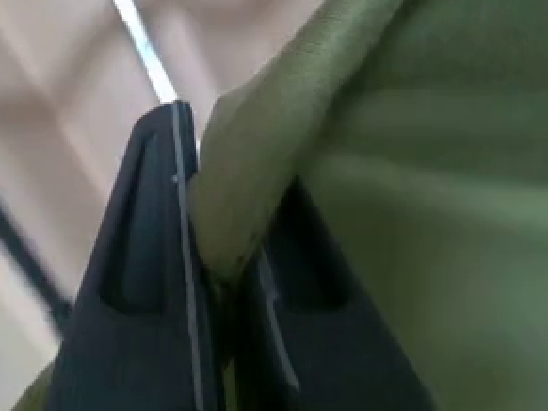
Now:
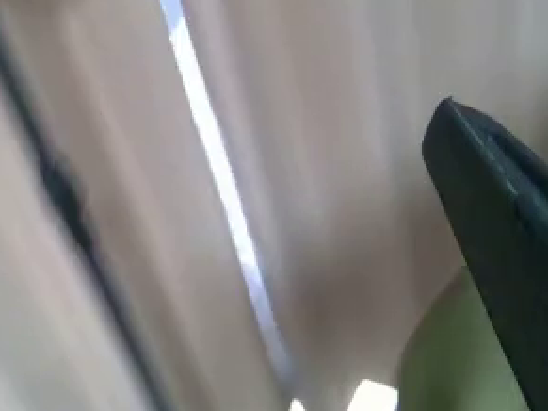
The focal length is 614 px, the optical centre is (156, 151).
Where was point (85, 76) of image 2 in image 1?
[91, 181]
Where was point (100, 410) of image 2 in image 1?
out of view
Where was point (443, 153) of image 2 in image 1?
on the gripper
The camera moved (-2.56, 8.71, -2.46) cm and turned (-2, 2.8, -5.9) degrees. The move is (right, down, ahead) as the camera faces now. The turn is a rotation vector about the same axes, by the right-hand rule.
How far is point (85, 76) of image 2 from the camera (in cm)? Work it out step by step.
Match in image 1: (91, 181)
Lens distortion: small
With the camera's turn undone = (91, 181) rotated by (2, -2.8, 5.9) degrees = (59, 151)
Parallax in y = 151 - 76 = 75 px
Pixels from centre = 151 - 151 = 0 px
Depth = (focal length × move down - pixels from centre × move ahead) / parallax = (614 × 8.71 - 0 × (-2.46)) / 75 = (5347.94 - 0) / 75 = 5347.94 / 75 = 71.3 cm
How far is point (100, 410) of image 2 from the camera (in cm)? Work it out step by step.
Match in image 1: out of view, so can't triangulate
Depth ≈ 102.4 cm
